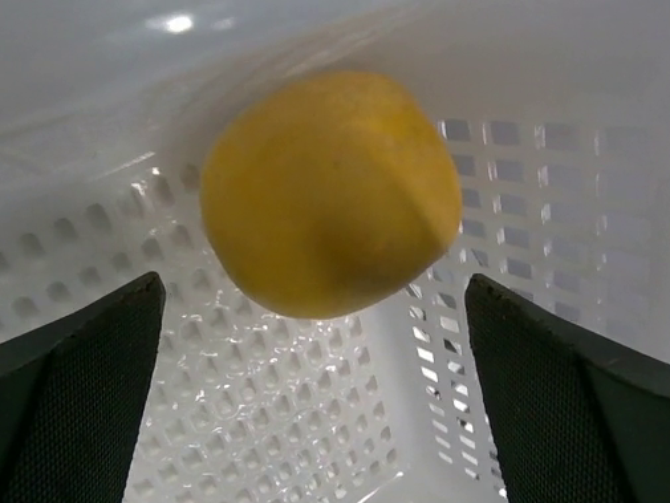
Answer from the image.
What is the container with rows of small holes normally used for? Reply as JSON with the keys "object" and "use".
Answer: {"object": "perforated basket", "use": "holding and carrying items"}
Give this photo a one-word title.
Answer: Roundness
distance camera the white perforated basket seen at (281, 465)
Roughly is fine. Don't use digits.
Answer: Twenty-three centimetres
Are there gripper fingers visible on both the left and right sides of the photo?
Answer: Yes, on both sides.
